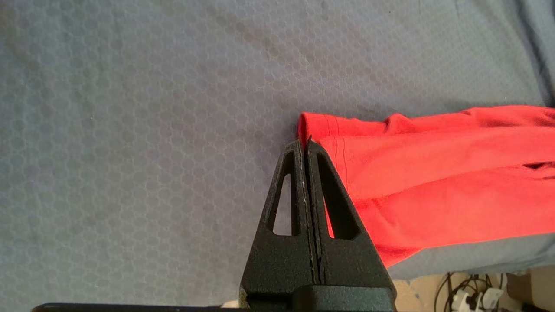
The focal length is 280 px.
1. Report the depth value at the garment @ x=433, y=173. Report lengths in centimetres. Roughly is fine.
22
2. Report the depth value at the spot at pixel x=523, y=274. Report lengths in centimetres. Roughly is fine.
114
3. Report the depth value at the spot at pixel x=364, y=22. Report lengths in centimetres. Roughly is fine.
24
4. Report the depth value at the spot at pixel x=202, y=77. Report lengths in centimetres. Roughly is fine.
18
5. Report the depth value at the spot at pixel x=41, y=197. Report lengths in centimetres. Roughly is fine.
15
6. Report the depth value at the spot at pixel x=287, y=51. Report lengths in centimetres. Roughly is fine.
21
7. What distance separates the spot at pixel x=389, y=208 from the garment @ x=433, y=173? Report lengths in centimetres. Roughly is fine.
4
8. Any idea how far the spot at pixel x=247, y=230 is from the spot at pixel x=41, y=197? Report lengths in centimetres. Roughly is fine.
12
